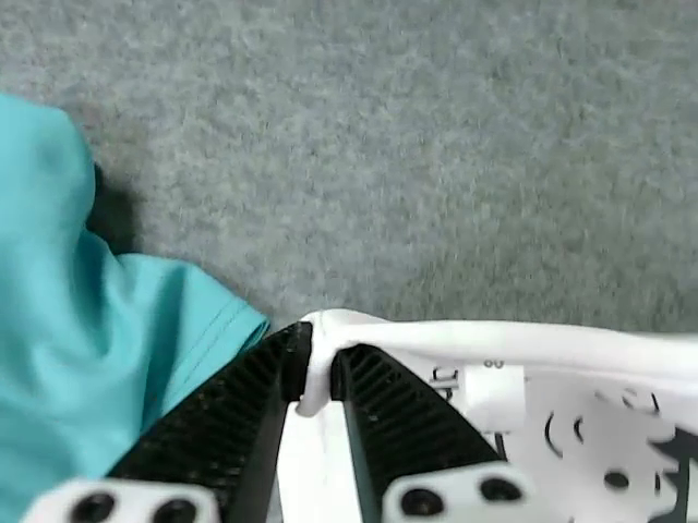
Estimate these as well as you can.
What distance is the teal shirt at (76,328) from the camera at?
204 millimeters.
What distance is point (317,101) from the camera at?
258 millimeters.
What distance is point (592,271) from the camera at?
233 millimeters.
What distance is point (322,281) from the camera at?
235 millimeters.
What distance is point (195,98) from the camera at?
261 millimeters.
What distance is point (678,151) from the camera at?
246 millimeters.
